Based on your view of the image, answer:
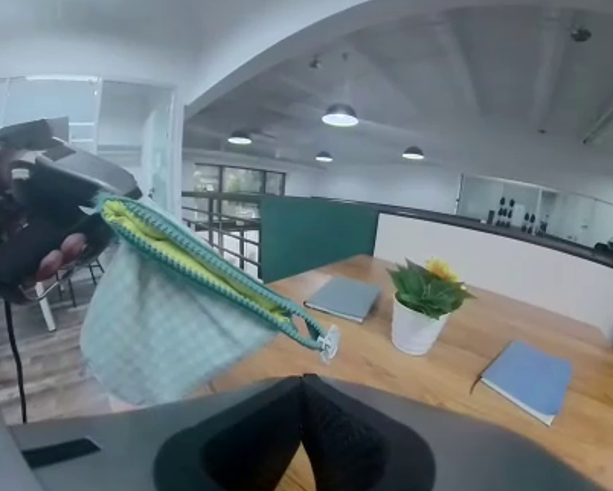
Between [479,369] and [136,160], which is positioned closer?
[479,369]

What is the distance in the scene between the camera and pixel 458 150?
14.598 ft

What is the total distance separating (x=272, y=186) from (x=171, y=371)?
553.3 centimetres

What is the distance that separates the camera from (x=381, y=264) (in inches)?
36.12

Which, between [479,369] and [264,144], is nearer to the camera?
[479,369]

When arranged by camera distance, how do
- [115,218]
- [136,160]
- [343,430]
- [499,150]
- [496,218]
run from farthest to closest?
[496,218], [499,150], [136,160], [115,218], [343,430]

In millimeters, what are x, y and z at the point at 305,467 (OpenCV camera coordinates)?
(-1, 236, 185)

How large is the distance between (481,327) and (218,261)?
621 mm

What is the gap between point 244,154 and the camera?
194.30 inches

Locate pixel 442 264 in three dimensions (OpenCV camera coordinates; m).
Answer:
(0.231, 0.030, 0.356)

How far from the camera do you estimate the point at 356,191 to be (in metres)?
5.767

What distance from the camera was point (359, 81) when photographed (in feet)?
11.275

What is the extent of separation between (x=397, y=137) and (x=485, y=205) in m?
2.744

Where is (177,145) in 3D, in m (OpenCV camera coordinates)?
(-1.638, -1.298, 2.631)

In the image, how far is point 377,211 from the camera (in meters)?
1.028

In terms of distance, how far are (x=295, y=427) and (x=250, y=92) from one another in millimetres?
4818

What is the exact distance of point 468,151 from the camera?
14.230ft

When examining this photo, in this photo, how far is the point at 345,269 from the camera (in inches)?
33.15

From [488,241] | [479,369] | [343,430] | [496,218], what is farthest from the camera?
[496,218]

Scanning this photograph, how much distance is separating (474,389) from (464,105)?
529.5cm

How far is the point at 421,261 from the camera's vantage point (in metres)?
0.881

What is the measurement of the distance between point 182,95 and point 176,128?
0.446 metres
